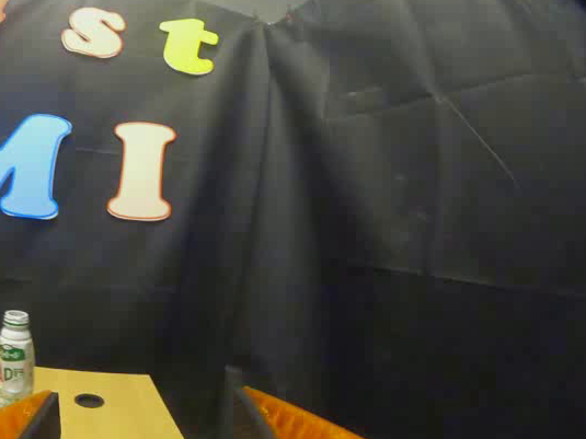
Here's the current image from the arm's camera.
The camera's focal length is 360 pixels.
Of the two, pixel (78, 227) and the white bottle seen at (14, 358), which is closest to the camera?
the white bottle seen at (14, 358)
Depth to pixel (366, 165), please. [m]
0.787 m
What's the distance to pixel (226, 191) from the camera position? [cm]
101.5 cm
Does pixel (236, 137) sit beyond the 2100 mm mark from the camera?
no
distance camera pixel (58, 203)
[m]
0.737 m
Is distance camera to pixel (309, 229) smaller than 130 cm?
yes
